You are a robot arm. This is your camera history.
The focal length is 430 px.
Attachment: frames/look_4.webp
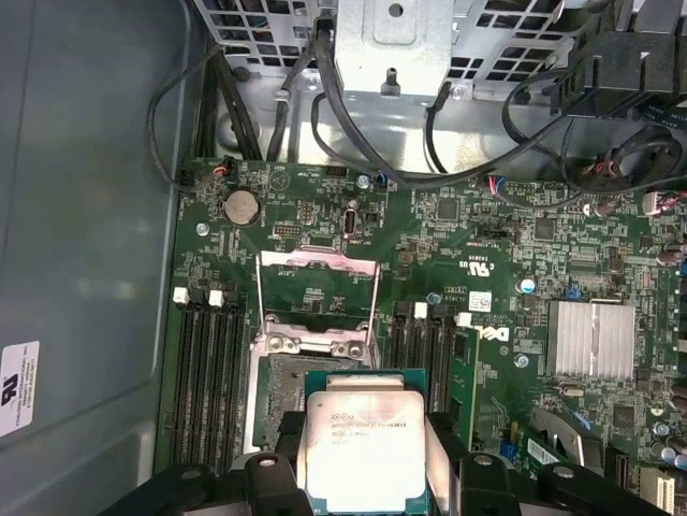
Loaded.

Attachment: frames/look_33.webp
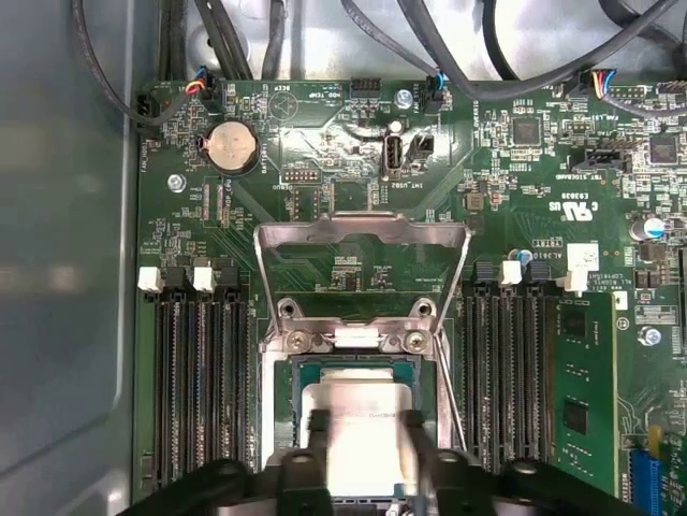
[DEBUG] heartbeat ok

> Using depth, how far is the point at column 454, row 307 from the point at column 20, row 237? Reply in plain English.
The direct distance between the point at column 454, row 307 and the point at column 20, row 237 works out to 14.8 cm.
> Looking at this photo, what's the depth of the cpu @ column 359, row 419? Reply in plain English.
The cpu @ column 359, row 419 lies at roughly 15.6 cm from the camera.
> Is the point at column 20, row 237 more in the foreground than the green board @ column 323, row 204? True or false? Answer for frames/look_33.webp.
True.
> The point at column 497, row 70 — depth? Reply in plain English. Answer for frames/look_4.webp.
The depth of the point at column 497, row 70 is 25.1 cm.
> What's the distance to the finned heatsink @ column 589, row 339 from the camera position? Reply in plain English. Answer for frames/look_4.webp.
In camera coordinates, the finned heatsink @ column 589, row 339 has a depth of 23.7 cm.
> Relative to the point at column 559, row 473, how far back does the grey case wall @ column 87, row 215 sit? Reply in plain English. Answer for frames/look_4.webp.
The camera's distance to the grey case wall @ column 87, row 215 is greater than its distance to the point at column 559, row 473 by 7.0 cm.
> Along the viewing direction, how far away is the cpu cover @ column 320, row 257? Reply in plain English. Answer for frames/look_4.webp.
Looking through the camera, the cpu cover @ column 320, row 257 is about 24.8 cm away.
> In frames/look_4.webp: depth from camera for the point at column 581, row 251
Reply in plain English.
Measured from the camera, the point at column 581, row 251 is 25.1 cm away.
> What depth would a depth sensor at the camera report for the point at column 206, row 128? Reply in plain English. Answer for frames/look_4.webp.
The camera sees the point at column 206, row 128 at a depth of 27.4 cm.
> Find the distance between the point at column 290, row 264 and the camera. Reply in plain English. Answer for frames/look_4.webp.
Relative to the camera, the point at column 290, row 264 sits at a depth of 24.6 cm.
